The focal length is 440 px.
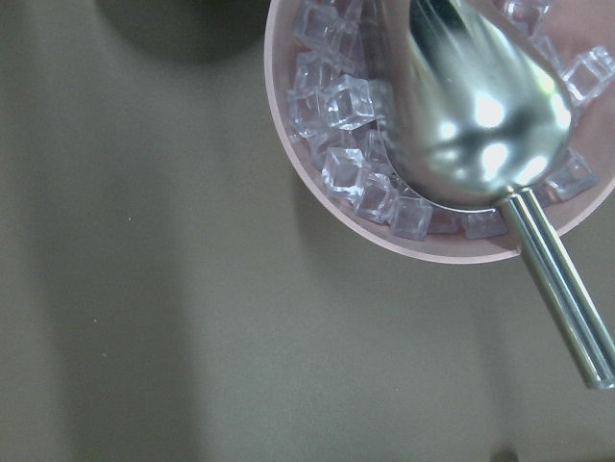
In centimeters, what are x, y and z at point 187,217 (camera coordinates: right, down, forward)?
(-8.5, -0.9, 31.2)

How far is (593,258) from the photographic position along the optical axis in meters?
0.33

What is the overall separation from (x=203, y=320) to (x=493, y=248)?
199 millimetres

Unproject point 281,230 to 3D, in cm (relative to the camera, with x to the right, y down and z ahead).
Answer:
(-2.0, 0.1, 31.6)

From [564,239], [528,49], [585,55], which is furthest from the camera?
[564,239]

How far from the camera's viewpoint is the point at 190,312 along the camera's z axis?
316 mm

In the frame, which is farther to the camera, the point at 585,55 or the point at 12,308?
the point at 12,308

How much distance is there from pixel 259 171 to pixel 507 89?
0.543ft

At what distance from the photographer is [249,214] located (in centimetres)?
31.4

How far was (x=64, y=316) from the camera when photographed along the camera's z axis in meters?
0.31

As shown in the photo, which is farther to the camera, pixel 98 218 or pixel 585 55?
pixel 98 218

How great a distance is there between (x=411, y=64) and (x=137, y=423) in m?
0.30

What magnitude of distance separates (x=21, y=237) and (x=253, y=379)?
190 millimetres

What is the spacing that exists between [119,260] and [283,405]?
0.515 feet

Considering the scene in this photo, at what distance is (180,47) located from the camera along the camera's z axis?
0.30 metres

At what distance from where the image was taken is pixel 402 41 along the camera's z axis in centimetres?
23.4

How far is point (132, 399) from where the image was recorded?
318 millimetres

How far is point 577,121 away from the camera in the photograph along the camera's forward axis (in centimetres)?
26.0

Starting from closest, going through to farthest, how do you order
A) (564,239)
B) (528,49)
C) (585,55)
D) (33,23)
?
(528,49) < (585,55) < (33,23) < (564,239)

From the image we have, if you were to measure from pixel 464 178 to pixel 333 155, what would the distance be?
0.07 m

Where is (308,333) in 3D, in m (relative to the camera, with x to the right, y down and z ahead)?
(0.000, 0.075, 0.322)

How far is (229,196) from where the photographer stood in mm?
313

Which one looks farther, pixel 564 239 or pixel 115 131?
pixel 564 239
